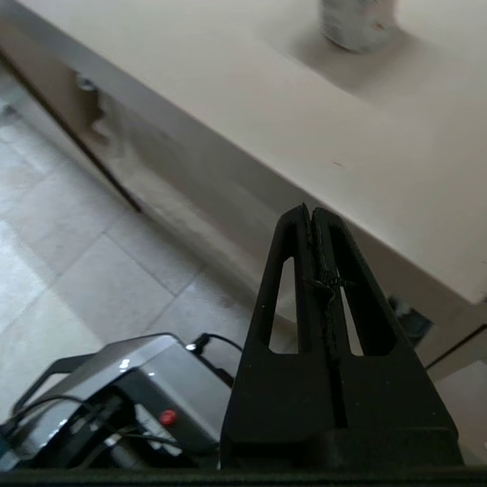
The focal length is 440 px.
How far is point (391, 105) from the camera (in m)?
0.275
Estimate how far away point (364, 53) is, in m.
0.295
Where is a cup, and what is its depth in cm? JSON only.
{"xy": [358, 26], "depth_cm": 26.7}
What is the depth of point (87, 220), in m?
1.430
